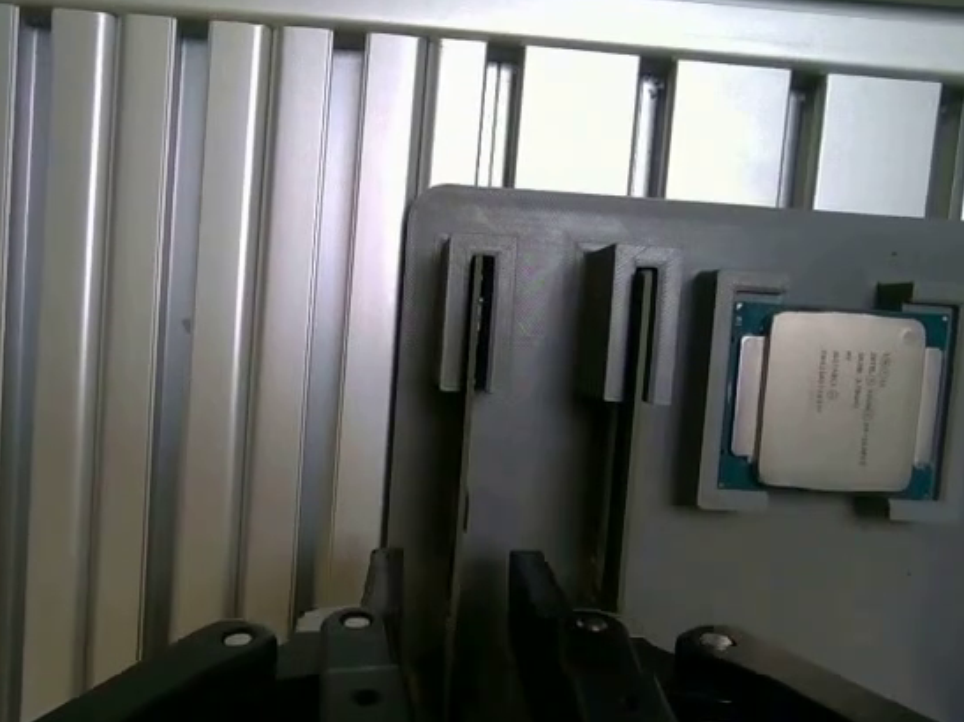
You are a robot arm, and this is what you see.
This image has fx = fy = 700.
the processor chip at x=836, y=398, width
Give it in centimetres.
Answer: 4 cm
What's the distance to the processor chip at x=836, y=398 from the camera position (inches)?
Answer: 6 in
